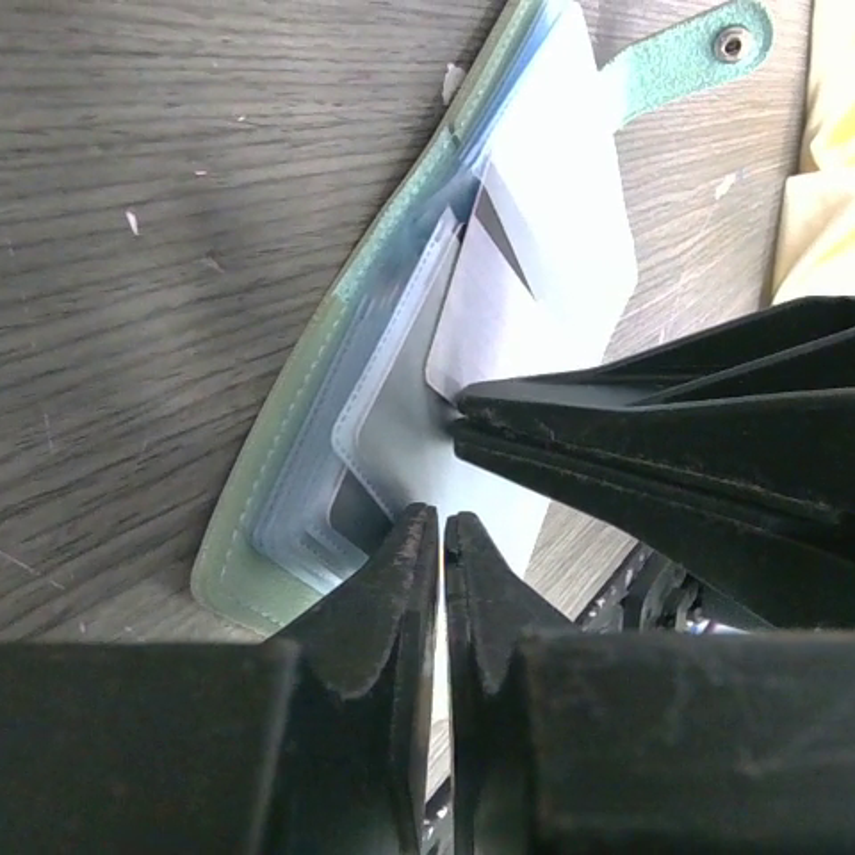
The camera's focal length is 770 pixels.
Q: lateral offset of the sage-green folding card holder at column 708, row 48 from the end effector's fingertips. Answer in mm. Roughly is fine. Answer: Right by 73 mm
would 200 mm of forward travel leave the gripper short of the sage-green folding card holder at column 708, row 48
Yes or no? Answer: No
